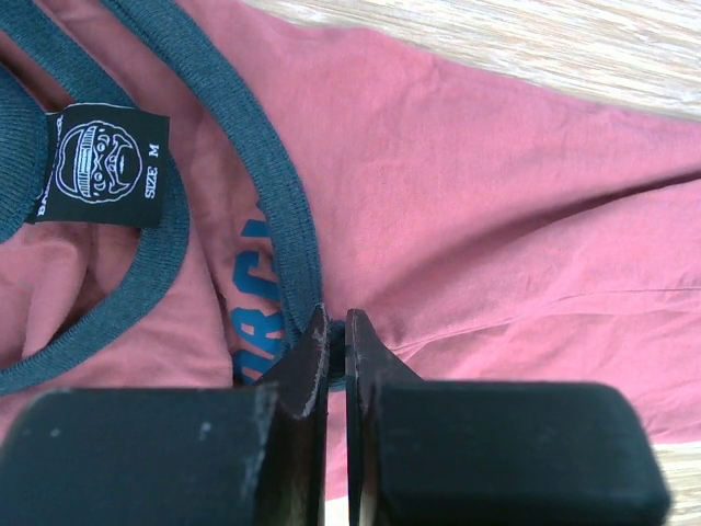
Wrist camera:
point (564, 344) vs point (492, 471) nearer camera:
point (492, 471)
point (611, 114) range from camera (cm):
22.0
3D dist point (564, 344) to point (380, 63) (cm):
18.2
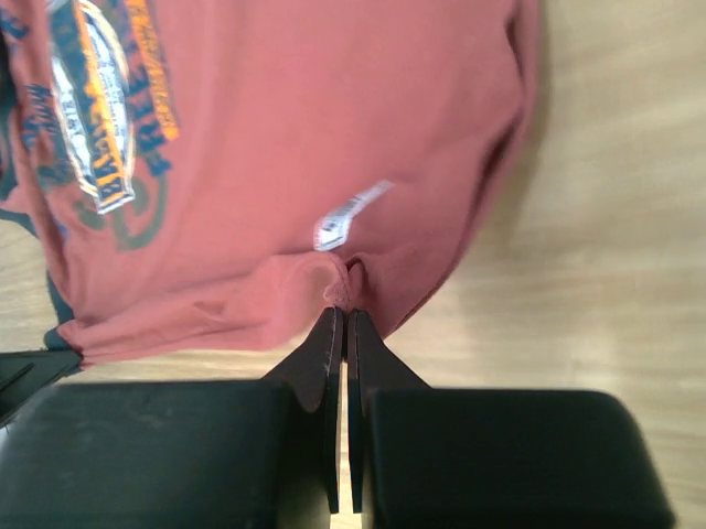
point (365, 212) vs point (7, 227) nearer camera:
point (365, 212)
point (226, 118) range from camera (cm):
27.1
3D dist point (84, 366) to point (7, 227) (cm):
28.4
